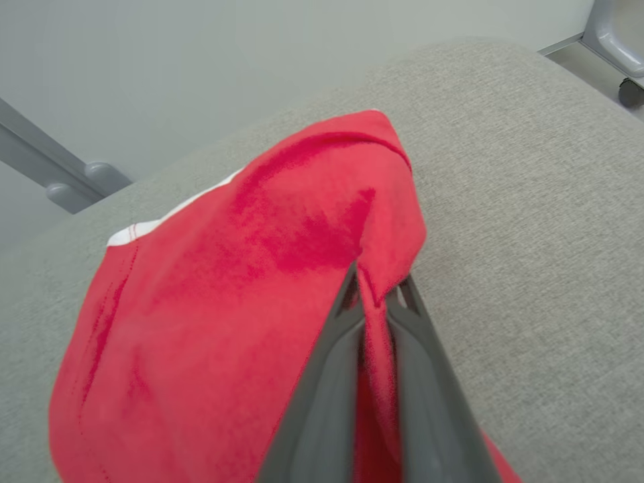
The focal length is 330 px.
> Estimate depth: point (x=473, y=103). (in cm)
22 centimeters.
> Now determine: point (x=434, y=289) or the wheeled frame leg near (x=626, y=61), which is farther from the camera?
The wheeled frame leg near (x=626, y=61).
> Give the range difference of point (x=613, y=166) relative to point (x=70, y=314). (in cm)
-5 centimeters.
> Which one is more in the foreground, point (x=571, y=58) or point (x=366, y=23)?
Point (x=366, y=23).
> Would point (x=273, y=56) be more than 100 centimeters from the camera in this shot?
No.
